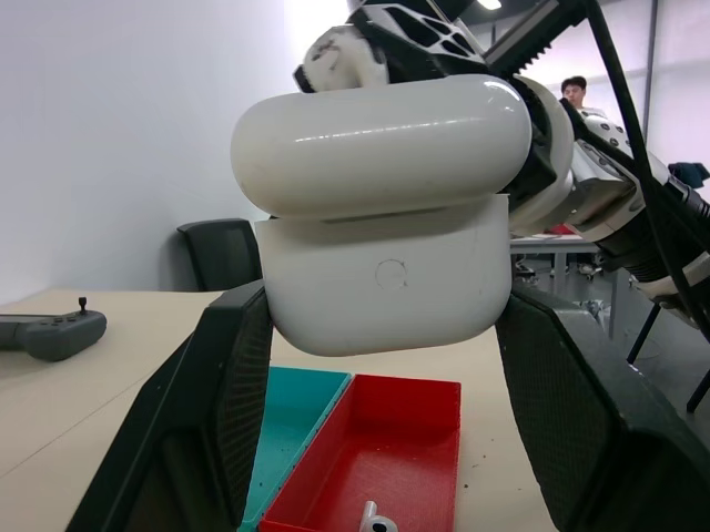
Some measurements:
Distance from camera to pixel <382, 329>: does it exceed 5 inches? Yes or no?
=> no
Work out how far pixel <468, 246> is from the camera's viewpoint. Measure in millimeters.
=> 83 millimeters
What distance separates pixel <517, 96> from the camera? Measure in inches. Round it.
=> 3 inches
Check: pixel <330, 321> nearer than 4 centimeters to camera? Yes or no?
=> no
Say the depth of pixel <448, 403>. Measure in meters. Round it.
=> 0.30 meters
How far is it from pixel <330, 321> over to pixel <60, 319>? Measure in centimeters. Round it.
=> 58 centimeters
